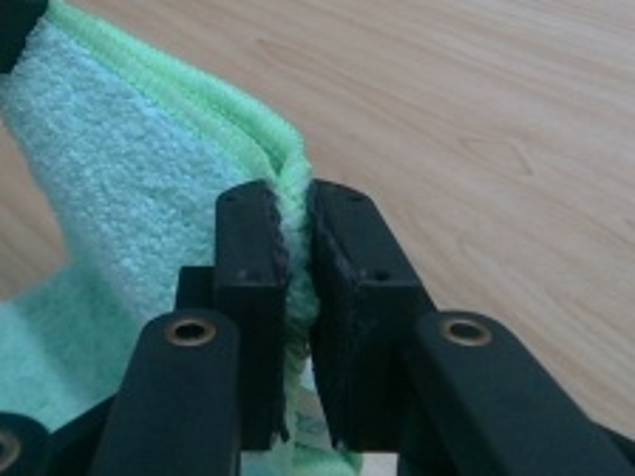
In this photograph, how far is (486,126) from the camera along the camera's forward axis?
0.28 m

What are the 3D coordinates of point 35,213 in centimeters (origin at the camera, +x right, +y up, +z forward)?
(-11.7, 1.0, 24.3)

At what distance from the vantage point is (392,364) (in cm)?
7.7

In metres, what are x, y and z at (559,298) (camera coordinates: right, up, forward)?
(0.080, -0.020, 0.220)

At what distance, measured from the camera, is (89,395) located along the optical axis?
18.6 cm

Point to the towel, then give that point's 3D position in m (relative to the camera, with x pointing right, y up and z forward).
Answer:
(106, 174), at (-0.042, 0.013, 0.117)

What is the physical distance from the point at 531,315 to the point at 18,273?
18.3 cm

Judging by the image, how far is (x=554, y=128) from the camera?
0.910 feet

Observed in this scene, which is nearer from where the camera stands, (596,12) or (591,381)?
(591,381)

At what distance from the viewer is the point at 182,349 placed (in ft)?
0.21

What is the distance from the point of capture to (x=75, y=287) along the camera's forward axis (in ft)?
0.69

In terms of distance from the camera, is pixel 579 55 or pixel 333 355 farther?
pixel 579 55

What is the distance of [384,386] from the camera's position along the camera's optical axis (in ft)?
0.26

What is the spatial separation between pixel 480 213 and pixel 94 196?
164mm

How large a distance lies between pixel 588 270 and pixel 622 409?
5.1 cm

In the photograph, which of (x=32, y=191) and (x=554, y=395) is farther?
(x=32, y=191)

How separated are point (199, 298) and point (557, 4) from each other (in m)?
0.33

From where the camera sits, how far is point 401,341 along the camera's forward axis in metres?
0.08
